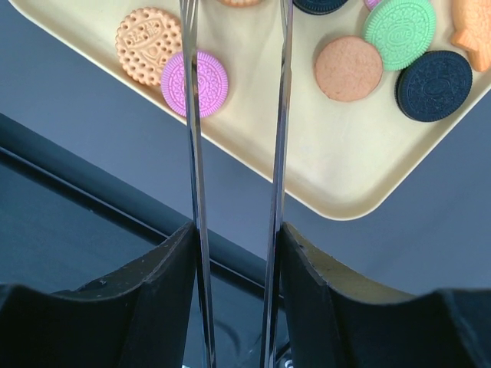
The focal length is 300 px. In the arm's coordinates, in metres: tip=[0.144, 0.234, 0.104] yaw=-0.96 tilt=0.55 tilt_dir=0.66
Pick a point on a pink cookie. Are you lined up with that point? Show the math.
Pink cookie: pixel (212, 74)
Where the gripper would land: (243, 173)
Gap right in the picture: about -0.021 m
Gap up in the picture: about 0.073 m
Picture right, in the arm's axes = (cos(yaw), sin(yaw)) = (cos(-0.96), sin(-0.96)) = (0.574, -0.819)
Picture up, in the arm's axes = (-sin(yaw), cos(yaw)) = (0.819, 0.574)
Move = gap right * picture right + gap up * picture up = -0.021 * (0.574, -0.819) + 0.073 * (0.819, 0.574) = (0.048, 0.059) m
Goal = tip + move = (0.144, 0.234) + (0.048, 0.059) = (0.192, 0.293) m
Length of the move = sqrt(0.048^2 + 0.059^2) = 0.076 m
Lined up (within 0.02 m)? 0.076 >= 0.02, so no
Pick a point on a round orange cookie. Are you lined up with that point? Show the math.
Round orange cookie: pixel (149, 34)
Where the gripper would land: (243, 173)
Gap right in the picture: about -0.061 m
Gap up in the picture: about 0.098 m
Picture right, in the arm's axes = (cos(yaw), sin(yaw)) = (cos(-0.96), sin(-0.96)) = (0.574, -0.819)
Picture up, in the arm's axes = (-sin(yaw), cos(yaw)) = (0.819, 0.574)
Move = gap right * picture right + gap up * picture up = -0.061 * (0.574, -0.819) + 0.098 * (0.819, 0.574) = (0.045, 0.106) m
Goal = tip + move = (0.144, 0.234) + (0.045, 0.106) = (0.189, 0.340) m
Length of the move = sqrt(0.045^2 + 0.106^2) = 0.115 m
Lined up (within 0.02 m)? 0.115 >= 0.02, so no
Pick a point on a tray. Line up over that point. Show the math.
Tray: pixel (351, 151)
Where the gripper would land: (243, 173)
Gap right in the picture: about 0.081 m
Gap up in the picture: about 0.020 m
Picture right, in the arm's axes = (cos(yaw), sin(yaw)) = (cos(-0.96), sin(-0.96)) = (0.574, -0.819)
Picture up, in the arm's axes = (-sin(yaw), cos(yaw)) = (0.819, 0.574)
Move = gap right * picture right + gap up * picture up = 0.081 * (0.574, -0.819) + 0.020 * (0.819, 0.574) = (0.063, -0.055) m
Goal = tip + move = (0.144, 0.234) + (0.063, -0.055) = (0.207, 0.179) m
Length of the move = sqrt(0.063^2 + (-0.055)^2) = 0.084 m
Lined up already (within 0.02 m)? 0.084 >= 0.02, so no
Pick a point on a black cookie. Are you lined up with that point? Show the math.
Black cookie: pixel (432, 87)
Where the gripper would land: (243, 173)
Gap right in the picture: about 0.124 m
Gap up in the picture: about 0.067 m
Picture right, in the arm's axes = (cos(yaw), sin(yaw)) = (cos(-0.96), sin(-0.96)) = (0.574, -0.819)
Picture up, in the arm's axes = (-sin(yaw), cos(yaw)) = (0.819, 0.574)
Move = gap right * picture right + gap up * picture up = 0.124 * (0.574, -0.819) + 0.067 * (0.819, 0.574) = (0.126, -0.063) m
Goal = tip + move = (0.144, 0.234) + (0.126, -0.063) = (0.270, 0.171) m
Length of the move = sqrt(0.126^2 + (-0.063)^2) = 0.141 m
Lined up (within 0.02 m)? 0.141 >= 0.02, so no
